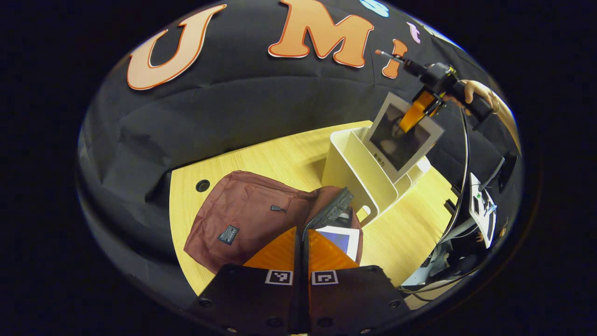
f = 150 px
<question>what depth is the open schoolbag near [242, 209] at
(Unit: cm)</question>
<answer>The camera is 31.3 cm from the open schoolbag near [242, 209].</answer>
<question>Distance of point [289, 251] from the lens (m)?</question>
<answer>Looks like 0.096 m.</answer>
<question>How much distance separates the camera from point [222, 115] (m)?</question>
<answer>That's 0.377 m.</answer>
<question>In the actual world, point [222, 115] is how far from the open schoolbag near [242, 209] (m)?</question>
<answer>About 0.311 m apart.</answer>
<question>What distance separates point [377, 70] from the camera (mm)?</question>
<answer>Somewhere near 424 mm.</answer>
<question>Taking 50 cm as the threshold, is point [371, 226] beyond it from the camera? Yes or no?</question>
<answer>No.</answer>
